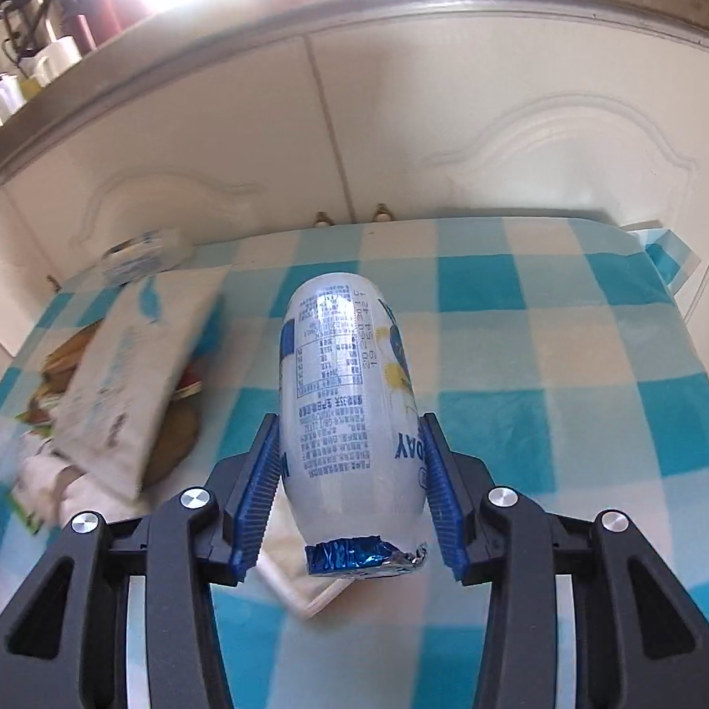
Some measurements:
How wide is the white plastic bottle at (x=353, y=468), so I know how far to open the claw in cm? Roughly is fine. 4 cm
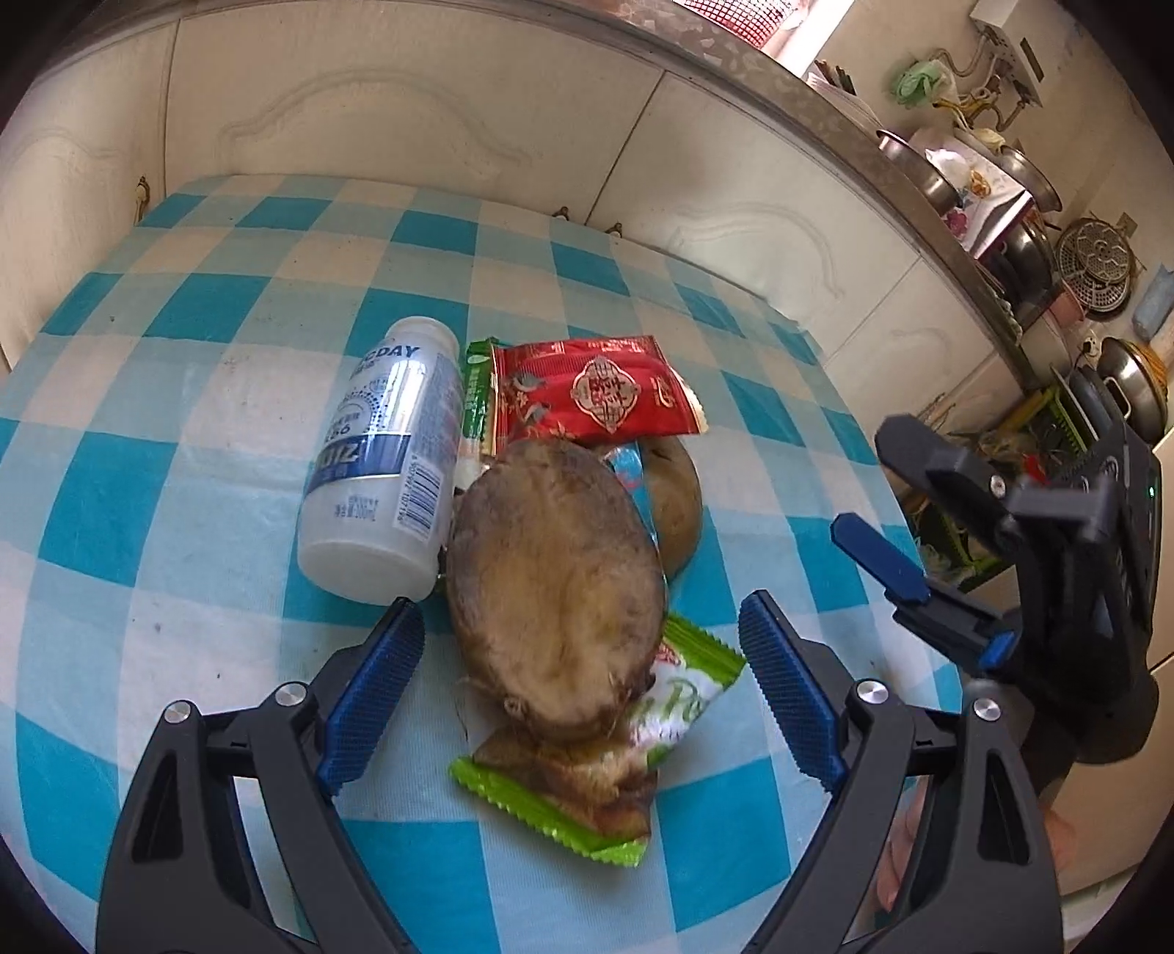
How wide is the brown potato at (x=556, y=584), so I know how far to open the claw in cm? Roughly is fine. 6 cm
